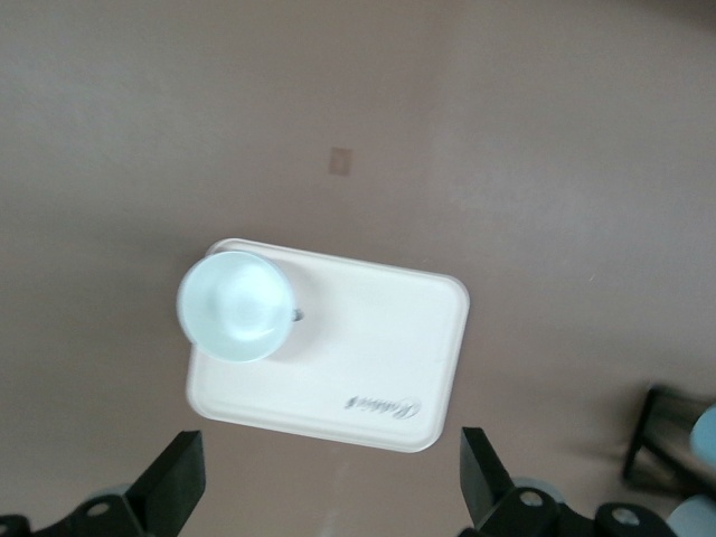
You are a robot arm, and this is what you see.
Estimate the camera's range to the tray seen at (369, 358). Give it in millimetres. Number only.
517
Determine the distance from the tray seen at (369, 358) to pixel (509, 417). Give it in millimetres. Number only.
190
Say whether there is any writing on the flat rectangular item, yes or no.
Yes, near one corner.
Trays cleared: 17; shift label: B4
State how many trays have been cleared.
17 trays have been cleared.
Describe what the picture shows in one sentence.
A pale round cup or bowl sits over one end of a white rectangular tray on a plain brownish surface, with black gripper fingers at the bottom edge.
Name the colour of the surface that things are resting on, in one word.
Brown
